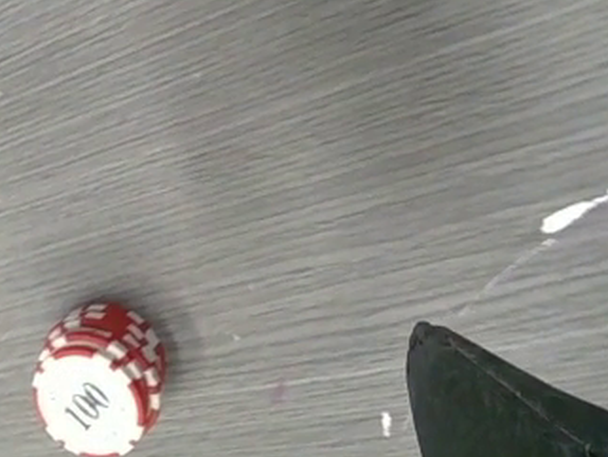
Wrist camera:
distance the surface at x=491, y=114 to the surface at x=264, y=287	85 millimetres
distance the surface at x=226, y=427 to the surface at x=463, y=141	124 millimetres
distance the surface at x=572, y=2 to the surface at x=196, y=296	138 millimetres
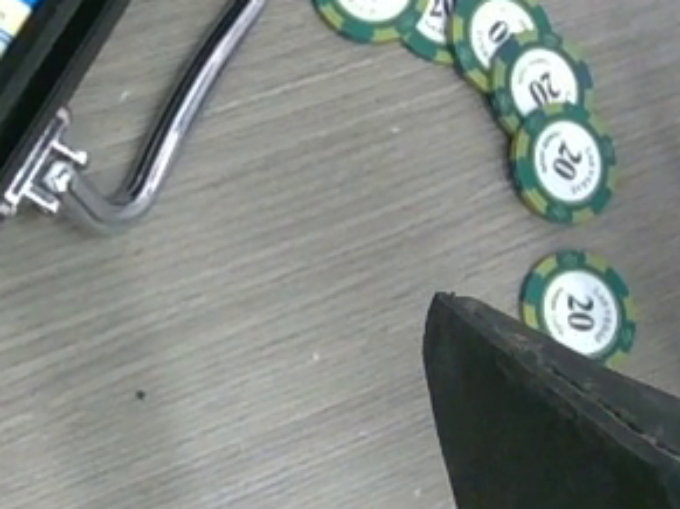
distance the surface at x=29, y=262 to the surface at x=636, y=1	235 millimetres
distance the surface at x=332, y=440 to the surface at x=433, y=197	84 millimetres
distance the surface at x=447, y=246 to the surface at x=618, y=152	74 millimetres
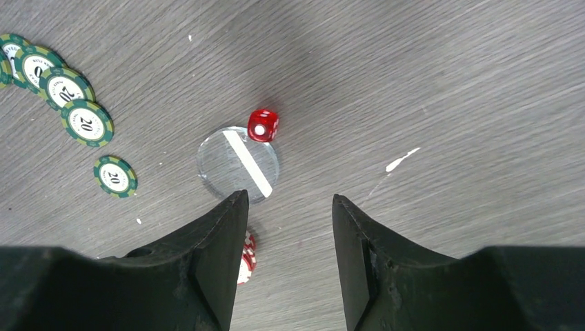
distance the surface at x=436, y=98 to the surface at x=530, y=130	62 millimetres
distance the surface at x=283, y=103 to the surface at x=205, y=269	145 millimetres
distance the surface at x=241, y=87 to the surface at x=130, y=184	135 millimetres
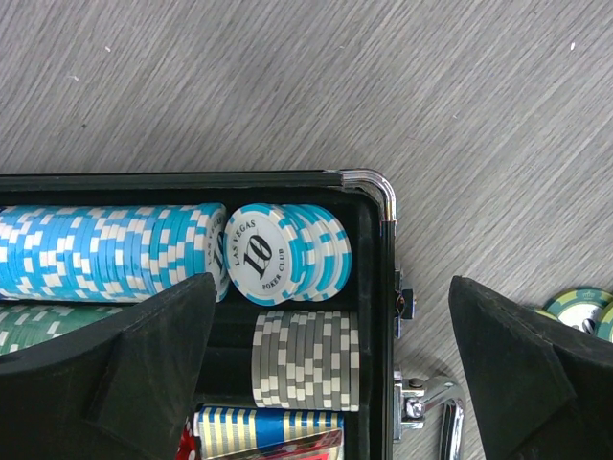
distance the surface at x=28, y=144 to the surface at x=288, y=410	175 millimetres
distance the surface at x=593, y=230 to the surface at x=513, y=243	34 millimetres
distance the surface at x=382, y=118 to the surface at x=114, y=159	126 millimetres
